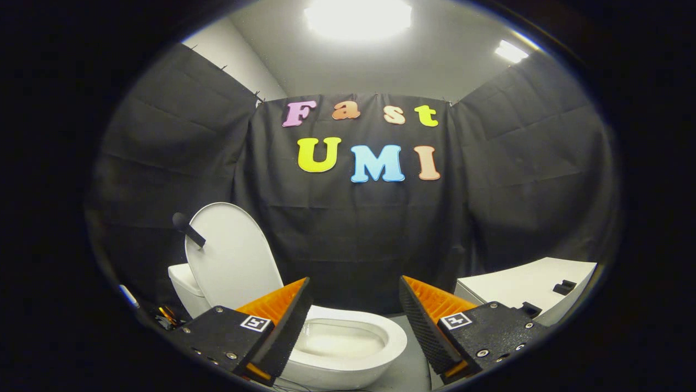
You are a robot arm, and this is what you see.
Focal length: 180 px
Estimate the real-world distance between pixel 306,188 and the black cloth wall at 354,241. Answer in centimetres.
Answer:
51.1
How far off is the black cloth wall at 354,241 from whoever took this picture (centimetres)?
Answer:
113.7
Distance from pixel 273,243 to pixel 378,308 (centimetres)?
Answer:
93.0
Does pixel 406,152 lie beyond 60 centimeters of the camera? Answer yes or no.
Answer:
yes
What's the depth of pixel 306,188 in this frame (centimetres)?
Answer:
119.4
